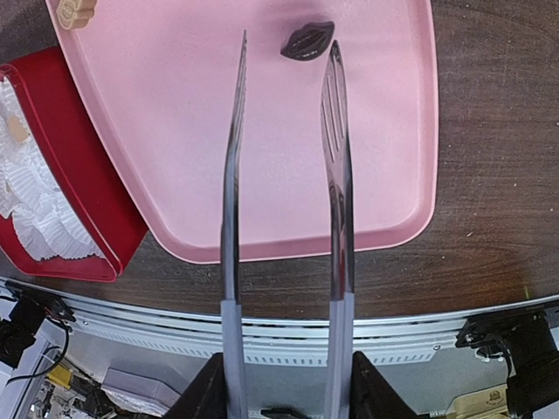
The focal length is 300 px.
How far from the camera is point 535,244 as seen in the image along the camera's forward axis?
0.215 meters

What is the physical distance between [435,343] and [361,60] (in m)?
0.349

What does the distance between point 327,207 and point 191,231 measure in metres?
0.115

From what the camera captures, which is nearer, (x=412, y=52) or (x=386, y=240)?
(x=412, y=52)

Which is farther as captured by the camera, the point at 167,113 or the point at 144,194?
the point at 144,194

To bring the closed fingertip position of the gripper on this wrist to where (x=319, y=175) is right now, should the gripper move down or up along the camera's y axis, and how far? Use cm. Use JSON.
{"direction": "up", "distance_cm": 7.6}

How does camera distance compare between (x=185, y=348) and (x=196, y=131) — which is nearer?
(x=196, y=131)

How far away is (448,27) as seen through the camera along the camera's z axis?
129mm

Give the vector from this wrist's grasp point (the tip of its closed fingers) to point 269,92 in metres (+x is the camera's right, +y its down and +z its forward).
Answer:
(-0.010, -0.122, 0.074)

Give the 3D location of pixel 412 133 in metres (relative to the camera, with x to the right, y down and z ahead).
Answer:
(0.081, -0.046, 0.170)

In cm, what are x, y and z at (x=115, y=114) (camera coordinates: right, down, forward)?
(-11.9, -6.6, 18.1)

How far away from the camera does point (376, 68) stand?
149 mm

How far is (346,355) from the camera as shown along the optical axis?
76 mm

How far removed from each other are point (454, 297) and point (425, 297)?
0.036 m

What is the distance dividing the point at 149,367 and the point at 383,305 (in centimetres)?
48.3

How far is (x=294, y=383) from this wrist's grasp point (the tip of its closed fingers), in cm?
42.3

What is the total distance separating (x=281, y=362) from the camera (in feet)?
1.265

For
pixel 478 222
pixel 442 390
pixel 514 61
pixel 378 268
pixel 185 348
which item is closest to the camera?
pixel 514 61

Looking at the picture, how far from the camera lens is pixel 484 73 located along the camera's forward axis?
14.0 centimetres

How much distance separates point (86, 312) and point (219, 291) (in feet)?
0.960

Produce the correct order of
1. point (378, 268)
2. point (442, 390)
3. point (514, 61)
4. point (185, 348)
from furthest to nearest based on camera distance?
point (442, 390)
point (185, 348)
point (378, 268)
point (514, 61)

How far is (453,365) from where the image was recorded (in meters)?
0.370

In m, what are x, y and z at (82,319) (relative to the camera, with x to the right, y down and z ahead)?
(-0.350, 0.196, 0.409)

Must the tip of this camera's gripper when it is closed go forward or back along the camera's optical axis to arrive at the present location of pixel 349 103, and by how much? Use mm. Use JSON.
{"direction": "forward", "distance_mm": 72}

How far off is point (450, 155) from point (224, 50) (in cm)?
15.9

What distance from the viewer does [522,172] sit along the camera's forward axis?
17.4cm

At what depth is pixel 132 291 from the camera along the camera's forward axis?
32.4cm
